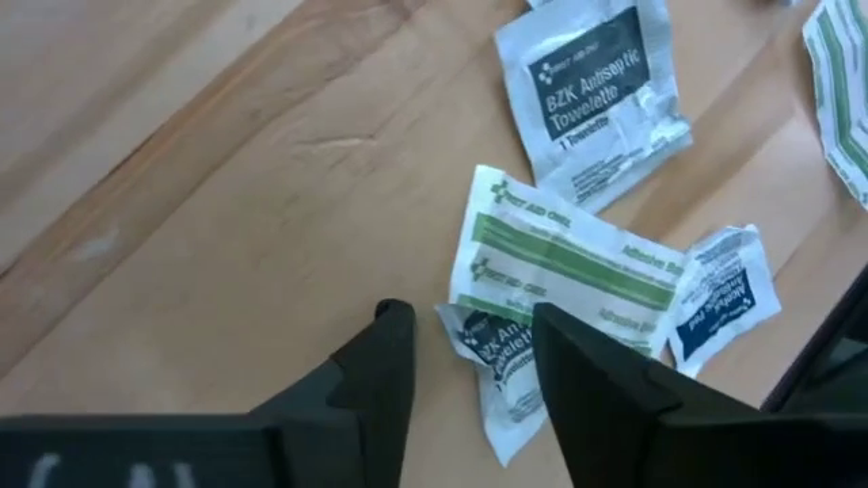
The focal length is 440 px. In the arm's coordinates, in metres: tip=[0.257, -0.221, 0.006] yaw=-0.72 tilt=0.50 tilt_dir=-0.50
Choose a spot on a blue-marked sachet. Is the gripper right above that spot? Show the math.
Blue-marked sachet: at (495, 355)
Spot straight below the gripper: (476, 323)
Gap right in the image: about 0.006 m
Gap up in the image: about -0.010 m
Image right, in the arm's axes = (cos(yaw), sin(yaw)) = (cos(-0.72), sin(-0.72)) = (0.752, -0.659)
Image up, in the arm's axes = (-sin(yaw), cos(yaw)) = (0.659, 0.752)
Move = gap right * image right + gap up * image up = 0.006 * (0.752, -0.659) + (-0.010) * (0.659, 0.752) = (-0.002, -0.011) m
New position = tip + move = (0.257, -0.221) + (-0.002, -0.011) = (0.255, -0.232) m
Length of the move = sqrt((-0.002)^2 + (-0.011)^2) = 0.011 m
Lined up (within 0.02 m)? 0.011 < 0.02, so yes
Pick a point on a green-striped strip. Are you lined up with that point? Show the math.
Green-striped strip: at (570, 262)
Spot straight below the gripper: (476, 323)
Gap right in the image: about 0.029 m
Gap up in the image: about 0.012 m
Image right, in the arm's axes = (cos(yaw), sin(yaw)) = (cos(-0.72), sin(-0.72)) = (0.752, -0.659)
Image up, in the arm's axes = (-sin(yaw), cos(yaw)) = (0.659, 0.752)
Move = gap right * image right + gap up * image up = 0.029 * (0.752, -0.659) + 0.012 * (0.659, 0.752) = (0.030, -0.010) m
New position = tip + move = (0.257, -0.221) + (0.030, -0.010) = (0.287, -0.231) m
Length of the move = sqrt(0.030^2 + (-0.010)^2) = 0.032 m
Lined up (within 0.02 m)? 0.032 >= 0.02, so no
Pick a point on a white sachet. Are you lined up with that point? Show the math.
White sachet: at (596, 84)
Spot straight below the gripper: (476, 323)
Gap right in the image: about 0.031 m
Gap up in the image: about 0.058 m
Image right, in the arm's axes = (cos(yaw), sin(yaw)) = (cos(-0.72), sin(-0.72)) = (0.752, -0.659)
Image up, in the arm's axes = (-sin(yaw), cos(yaw)) = (0.659, 0.752)
Move = gap right * image right + gap up * image up = 0.031 * (0.752, -0.659) + 0.058 * (0.659, 0.752) = (0.062, 0.023) m
New position = tip + move = (0.257, -0.221) + (0.062, 0.023) = (0.319, -0.198) m
Length of the move = sqrt(0.062^2 + 0.023^2) = 0.066 m
Lined up (within 0.02 m)? 0.066 >= 0.02, so no
